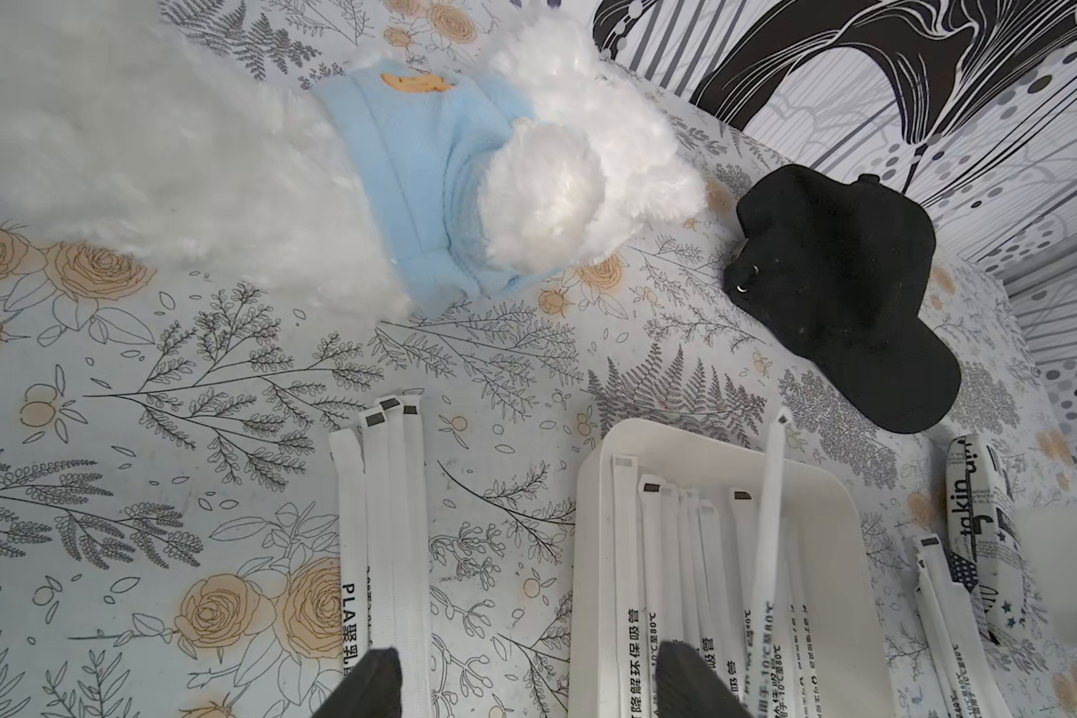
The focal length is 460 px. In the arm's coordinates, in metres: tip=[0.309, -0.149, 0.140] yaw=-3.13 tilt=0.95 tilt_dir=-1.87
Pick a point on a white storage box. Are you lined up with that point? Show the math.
White storage box: pixel (696, 461)
Where the gripper would land, going straight down: (414, 644)
Gap right in the picture ≈ 0.159 m
Gap up in the picture ≈ 0.090 m
Picture right, in the arm's axes = (cos(yaw), sin(yaw)) = (cos(-3.13), sin(-3.13)) = (-1.000, -0.012)
Picture up, in the arm's axes = (-sin(yaw), cos(yaw)) = (0.012, -1.000)
Move = gap right × picture right + gap up × picture up = 0.159 × (-1.000, -0.012) + 0.090 × (0.012, -1.000) = (-0.158, -0.092) m
Goal = tip + move = (0.309, -0.149) + (-0.158, -0.092) = (0.151, -0.241) m
Length of the move = √((-0.158)² + (-0.092)²) = 0.183 m
Lined up (within 0.02 m)? 0.183 ≥ 0.02, so no
